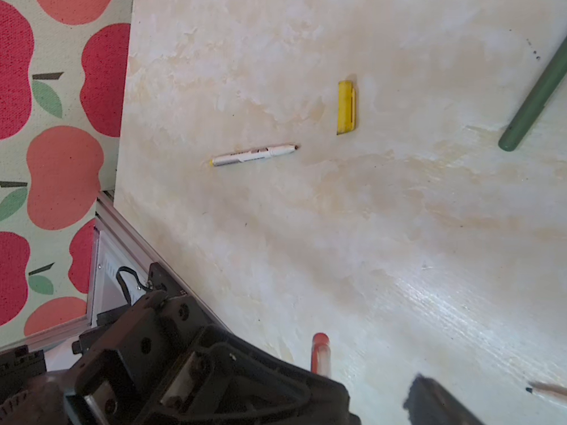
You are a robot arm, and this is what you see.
Measured point to point, the surface at <415, 293> and the surface at <93, 199> are 60.3 cm apart.
Measured point to point, the surface at <84, 121> and the surface at <310, 68> are 45.1 cm apart.
Measured point to point, the surface at <113, 56> and the surface at <309, 274> are 48.7 cm apart.
Looking through the camera, the surface at <84, 121> is about 60.9 cm away.
